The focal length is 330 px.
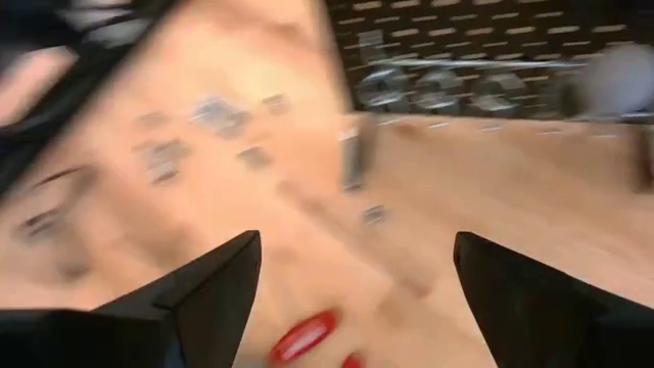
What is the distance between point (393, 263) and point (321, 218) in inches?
3.47

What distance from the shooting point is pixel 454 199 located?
1.085 ft

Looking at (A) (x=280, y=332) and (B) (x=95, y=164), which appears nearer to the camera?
(A) (x=280, y=332)

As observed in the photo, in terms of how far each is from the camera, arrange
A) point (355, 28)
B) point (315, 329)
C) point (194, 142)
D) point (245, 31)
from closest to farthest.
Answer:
1. point (355, 28)
2. point (315, 329)
3. point (194, 142)
4. point (245, 31)

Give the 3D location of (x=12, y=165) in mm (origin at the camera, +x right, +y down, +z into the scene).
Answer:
(-438, -29, 454)

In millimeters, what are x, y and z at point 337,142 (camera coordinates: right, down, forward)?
(10, -50, 378)

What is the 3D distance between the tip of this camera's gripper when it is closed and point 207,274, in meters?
0.053

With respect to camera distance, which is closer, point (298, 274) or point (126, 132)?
point (298, 274)

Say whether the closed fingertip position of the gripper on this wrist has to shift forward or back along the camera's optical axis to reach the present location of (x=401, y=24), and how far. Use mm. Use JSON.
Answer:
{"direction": "forward", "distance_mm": 129}

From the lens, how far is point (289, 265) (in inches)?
13.62

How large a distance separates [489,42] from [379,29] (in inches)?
3.18

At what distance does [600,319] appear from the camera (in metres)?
0.056

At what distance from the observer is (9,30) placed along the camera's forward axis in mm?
375

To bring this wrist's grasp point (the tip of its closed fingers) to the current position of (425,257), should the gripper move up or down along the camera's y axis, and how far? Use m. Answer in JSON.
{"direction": "down", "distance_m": 0.050}

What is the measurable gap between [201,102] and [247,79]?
69 millimetres

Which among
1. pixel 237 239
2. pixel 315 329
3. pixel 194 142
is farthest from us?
pixel 194 142

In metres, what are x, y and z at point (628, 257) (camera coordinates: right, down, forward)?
(0.261, 0.062, 0.284)

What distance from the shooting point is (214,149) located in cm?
41.1

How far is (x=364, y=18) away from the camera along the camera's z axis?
23.9cm

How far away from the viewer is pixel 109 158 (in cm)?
44.2

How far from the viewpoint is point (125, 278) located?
38.2 cm

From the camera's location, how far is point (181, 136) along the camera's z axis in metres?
0.428

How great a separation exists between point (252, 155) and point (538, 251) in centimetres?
31.4

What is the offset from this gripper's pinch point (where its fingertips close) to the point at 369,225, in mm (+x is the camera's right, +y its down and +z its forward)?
(32, 22, 232)

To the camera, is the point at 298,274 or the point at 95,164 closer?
the point at 298,274

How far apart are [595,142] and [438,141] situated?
14.6 cm

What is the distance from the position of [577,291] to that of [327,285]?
0.281 meters
